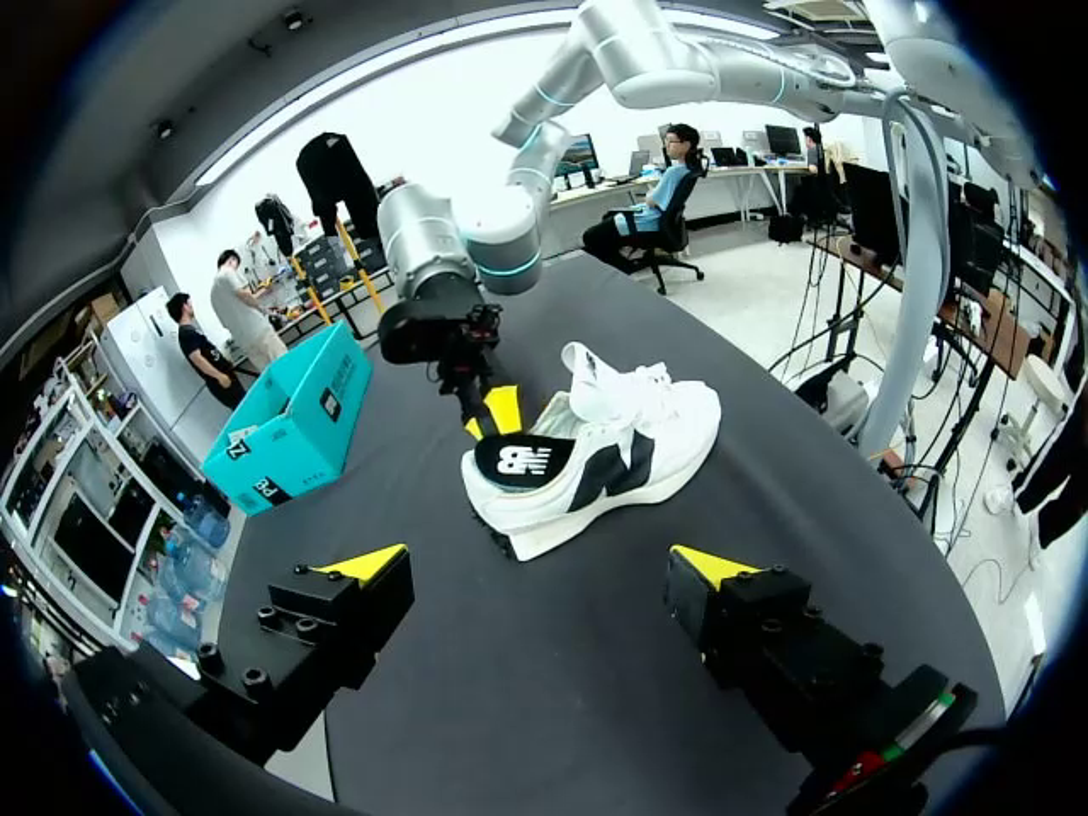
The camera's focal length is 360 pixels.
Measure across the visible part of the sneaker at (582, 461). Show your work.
Actual span ≈ 23.1 cm
Endpoints: (510, 538), (666, 372)
Apparent span = √((666 − 510)² + (538 − 372)²) = 228 px
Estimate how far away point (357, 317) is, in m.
3.185
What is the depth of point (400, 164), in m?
2.350
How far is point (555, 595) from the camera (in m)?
0.311
